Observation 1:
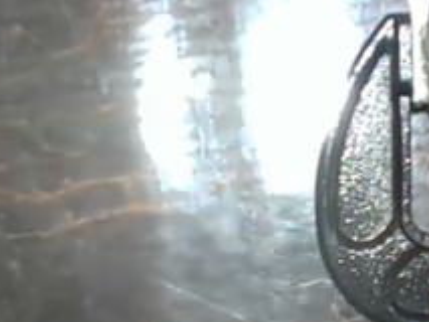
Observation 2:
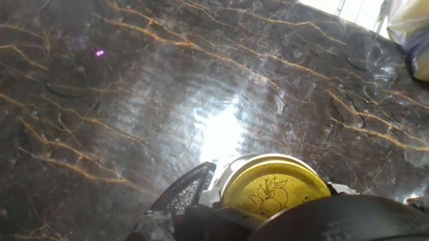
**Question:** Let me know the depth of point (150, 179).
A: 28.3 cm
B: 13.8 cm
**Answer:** A: 28.3 cm

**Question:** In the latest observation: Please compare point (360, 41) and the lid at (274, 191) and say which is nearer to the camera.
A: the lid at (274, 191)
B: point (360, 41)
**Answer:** A: the lid at (274, 191)

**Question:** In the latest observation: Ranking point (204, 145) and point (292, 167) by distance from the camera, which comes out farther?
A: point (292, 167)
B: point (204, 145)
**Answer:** B: point (204, 145)

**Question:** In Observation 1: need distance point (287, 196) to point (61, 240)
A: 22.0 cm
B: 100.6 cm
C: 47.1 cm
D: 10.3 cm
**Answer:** D: 10.3 cm

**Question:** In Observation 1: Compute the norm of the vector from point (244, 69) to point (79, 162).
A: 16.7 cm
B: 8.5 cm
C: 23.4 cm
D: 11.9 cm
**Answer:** B: 8.5 cm

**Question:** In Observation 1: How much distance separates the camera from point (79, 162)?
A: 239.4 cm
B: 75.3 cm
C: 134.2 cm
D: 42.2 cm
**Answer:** D: 42.2 cm

